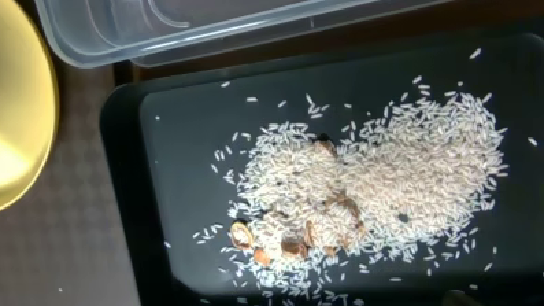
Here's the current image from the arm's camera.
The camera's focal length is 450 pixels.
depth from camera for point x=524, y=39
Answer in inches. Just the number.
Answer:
10.6
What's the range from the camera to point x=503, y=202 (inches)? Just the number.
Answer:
11.4
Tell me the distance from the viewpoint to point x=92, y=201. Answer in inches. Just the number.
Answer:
12.5
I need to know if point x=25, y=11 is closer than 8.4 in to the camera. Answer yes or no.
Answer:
No
